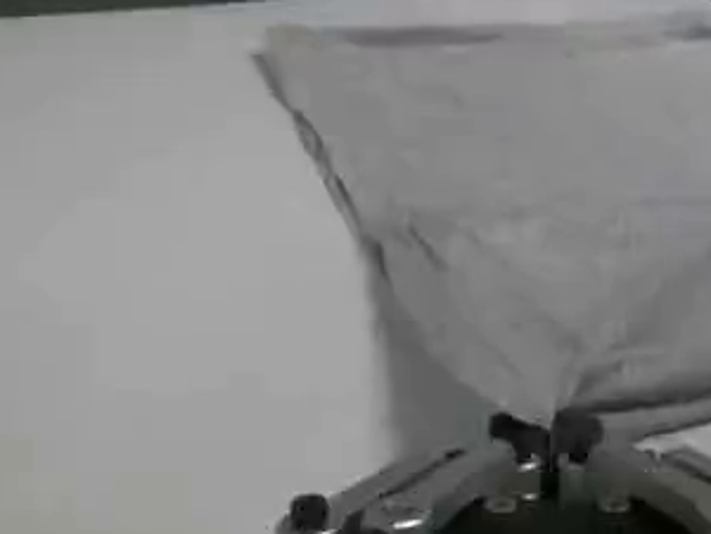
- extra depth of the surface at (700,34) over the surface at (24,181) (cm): 12.7
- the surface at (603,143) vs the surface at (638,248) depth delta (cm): 7.7
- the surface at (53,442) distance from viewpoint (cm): 24.9
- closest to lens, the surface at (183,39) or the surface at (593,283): surface at (593,283)
